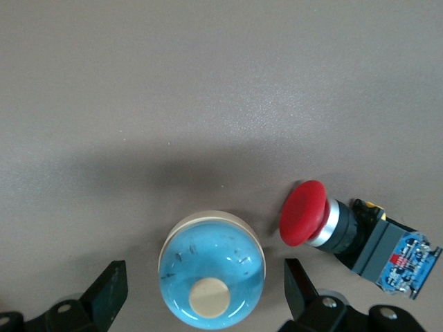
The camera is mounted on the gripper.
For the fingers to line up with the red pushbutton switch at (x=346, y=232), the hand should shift 7 cm to the right.
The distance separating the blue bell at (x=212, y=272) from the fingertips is 3 cm.
